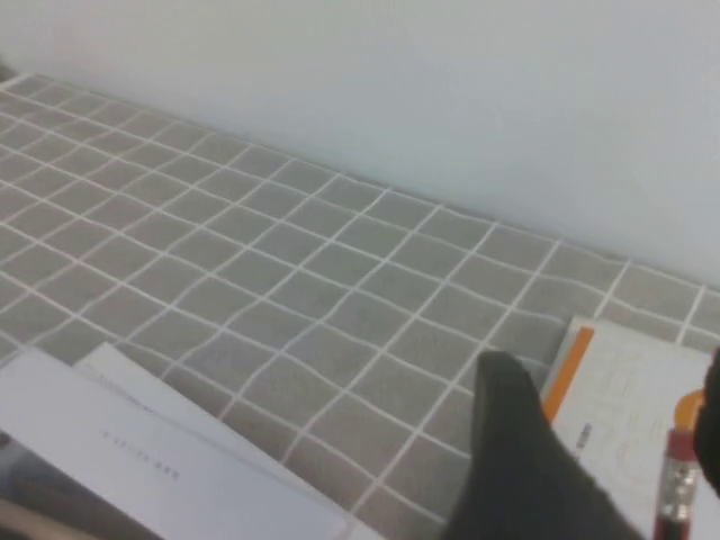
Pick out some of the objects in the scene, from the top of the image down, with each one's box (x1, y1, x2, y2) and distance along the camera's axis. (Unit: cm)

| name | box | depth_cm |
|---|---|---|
| white and orange box | [542, 318, 720, 540] | 35.9 |
| white box | [0, 350, 350, 540] | 31.1 |

